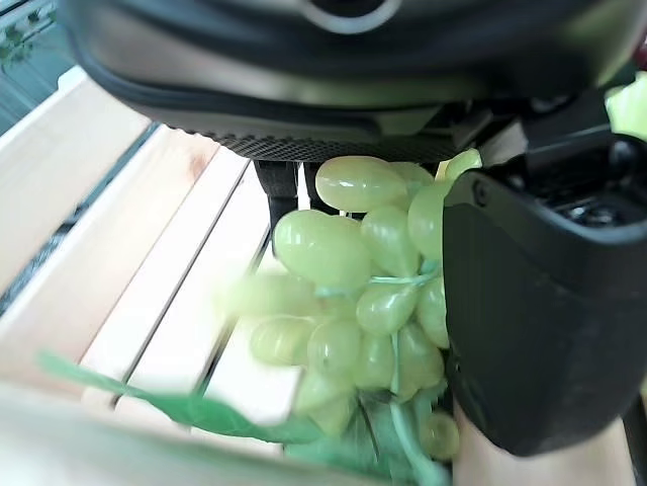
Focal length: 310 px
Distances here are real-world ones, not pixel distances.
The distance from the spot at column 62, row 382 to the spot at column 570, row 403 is 22.7 cm.
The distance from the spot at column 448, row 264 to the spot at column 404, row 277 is 1.5 cm.
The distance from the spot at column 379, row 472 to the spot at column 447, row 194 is 11.4 cm.
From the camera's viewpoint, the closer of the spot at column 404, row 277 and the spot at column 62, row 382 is the spot at column 404, row 277.
